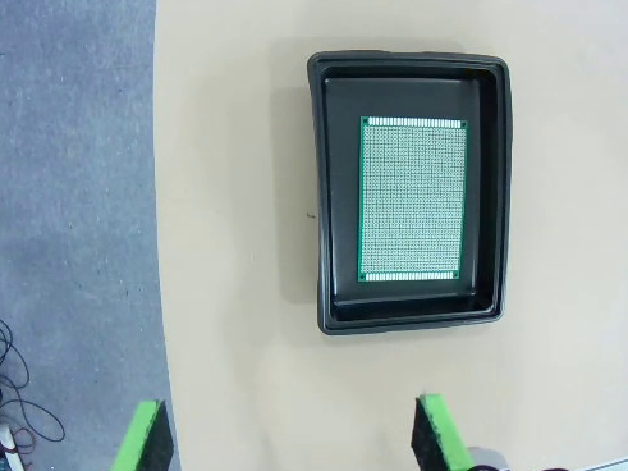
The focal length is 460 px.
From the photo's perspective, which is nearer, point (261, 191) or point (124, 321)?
point (261, 191)

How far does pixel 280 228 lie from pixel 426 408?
0.729 ft

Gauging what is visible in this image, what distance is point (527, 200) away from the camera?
1.112 feet

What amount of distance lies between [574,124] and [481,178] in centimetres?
10.1

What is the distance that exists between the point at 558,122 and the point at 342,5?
0.190 metres

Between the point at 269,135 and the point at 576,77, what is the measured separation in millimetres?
253

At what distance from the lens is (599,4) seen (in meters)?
0.308

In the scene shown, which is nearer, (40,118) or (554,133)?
(554,133)

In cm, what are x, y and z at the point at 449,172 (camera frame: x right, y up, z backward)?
(10.0, 4.7, -32.7)

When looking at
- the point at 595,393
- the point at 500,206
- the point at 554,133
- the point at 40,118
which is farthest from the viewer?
the point at 40,118

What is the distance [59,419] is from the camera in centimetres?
133.2

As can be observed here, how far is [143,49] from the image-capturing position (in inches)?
43.45

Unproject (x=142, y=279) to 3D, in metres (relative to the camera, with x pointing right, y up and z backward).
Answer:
(-0.485, -0.121, -1.241)

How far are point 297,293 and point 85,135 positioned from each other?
3.477 feet

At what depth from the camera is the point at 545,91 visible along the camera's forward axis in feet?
1.054

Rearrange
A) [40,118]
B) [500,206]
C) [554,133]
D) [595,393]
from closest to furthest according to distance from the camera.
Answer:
1. [500,206]
2. [554,133]
3. [595,393]
4. [40,118]

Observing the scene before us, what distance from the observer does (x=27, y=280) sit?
4.005 ft

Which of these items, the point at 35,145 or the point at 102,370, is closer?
the point at 35,145

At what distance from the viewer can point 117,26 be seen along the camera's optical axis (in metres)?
1.083

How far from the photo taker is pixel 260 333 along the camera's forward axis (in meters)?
0.347

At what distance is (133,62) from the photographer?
1.109m

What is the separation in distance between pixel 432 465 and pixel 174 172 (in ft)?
0.876

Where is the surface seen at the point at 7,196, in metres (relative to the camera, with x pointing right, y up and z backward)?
(-0.910, 0.131, -1.160)
